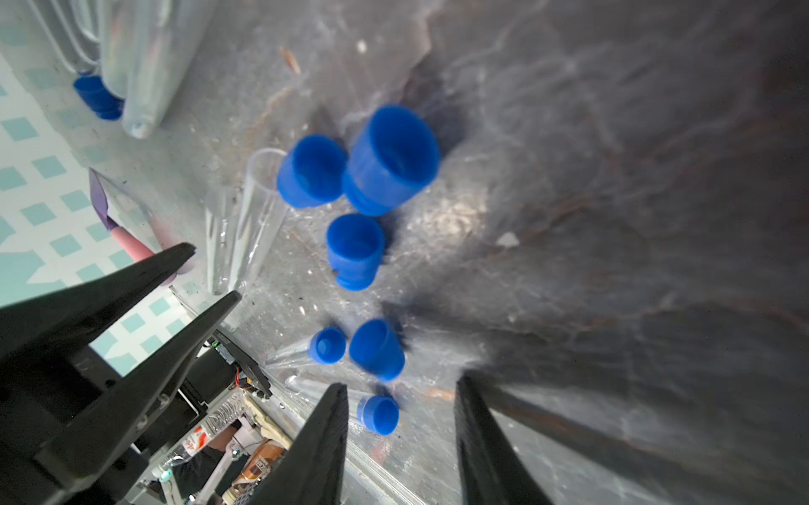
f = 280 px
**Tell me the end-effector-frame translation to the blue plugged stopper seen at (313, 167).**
21 mm to the left, 73 mm up and 7 mm forward.

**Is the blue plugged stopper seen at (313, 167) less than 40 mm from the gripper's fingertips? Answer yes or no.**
No.

